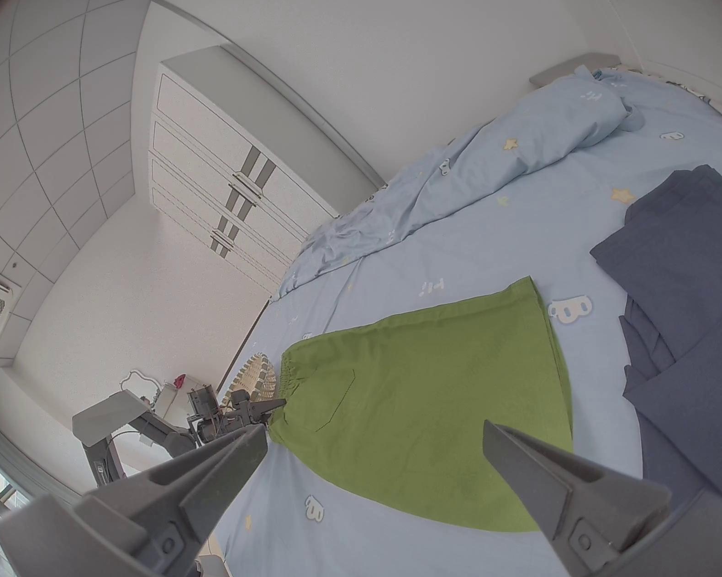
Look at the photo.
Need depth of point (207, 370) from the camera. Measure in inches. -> 112.4 in
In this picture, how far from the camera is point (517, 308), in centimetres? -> 24.5 cm
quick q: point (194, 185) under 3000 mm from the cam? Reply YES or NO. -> YES
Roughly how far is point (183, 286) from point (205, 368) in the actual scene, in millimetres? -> 1179 mm
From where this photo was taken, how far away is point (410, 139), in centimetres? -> 137.2 cm
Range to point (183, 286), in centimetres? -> 280.8 cm
